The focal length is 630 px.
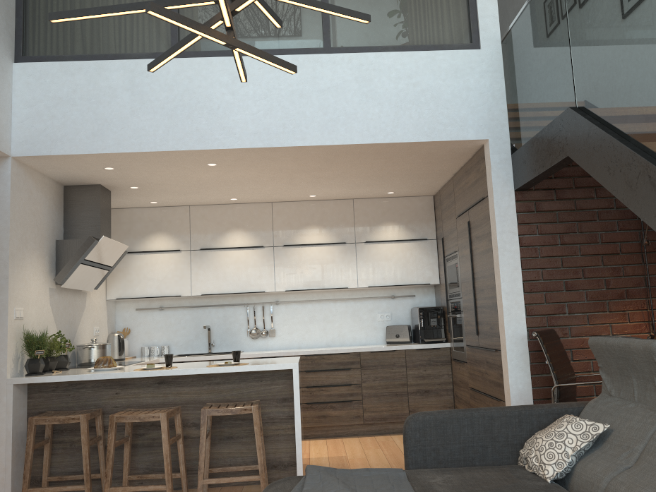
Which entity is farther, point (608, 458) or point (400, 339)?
point (400, 339)

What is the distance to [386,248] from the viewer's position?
21.6 feet

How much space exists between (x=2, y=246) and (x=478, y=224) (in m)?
3.53

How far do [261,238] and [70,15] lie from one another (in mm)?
4588

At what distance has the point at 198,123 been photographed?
4557 millimetres

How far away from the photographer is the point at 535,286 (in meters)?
4.48

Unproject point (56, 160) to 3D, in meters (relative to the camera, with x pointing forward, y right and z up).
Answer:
(4.65, -2.00, 0.63)

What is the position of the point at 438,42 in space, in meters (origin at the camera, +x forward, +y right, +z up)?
(4.73, 0.84, 1.55)

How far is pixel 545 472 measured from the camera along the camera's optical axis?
2.69 meters

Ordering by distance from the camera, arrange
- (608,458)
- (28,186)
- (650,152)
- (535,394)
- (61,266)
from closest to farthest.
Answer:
(608,458)
(650,152)
(535,394)
(28,186)
(61,266)

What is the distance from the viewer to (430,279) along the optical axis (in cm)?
656

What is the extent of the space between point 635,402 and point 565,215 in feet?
6.72

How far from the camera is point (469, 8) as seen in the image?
476 centimetres

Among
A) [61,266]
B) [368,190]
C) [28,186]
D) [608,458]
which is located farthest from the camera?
[368,190]

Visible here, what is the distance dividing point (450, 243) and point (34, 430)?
3819mm

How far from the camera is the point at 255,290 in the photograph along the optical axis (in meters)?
6.50

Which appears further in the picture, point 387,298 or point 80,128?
point 387,298

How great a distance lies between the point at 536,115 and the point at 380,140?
3.59ft

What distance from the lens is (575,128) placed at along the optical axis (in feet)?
11.4

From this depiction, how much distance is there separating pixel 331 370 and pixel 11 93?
3.65 meters

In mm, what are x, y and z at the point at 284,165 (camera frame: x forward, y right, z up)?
(5102, -351, 656)

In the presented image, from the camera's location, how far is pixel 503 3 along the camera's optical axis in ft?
27.0

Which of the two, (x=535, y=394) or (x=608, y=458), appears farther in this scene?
(x=535, y=394)
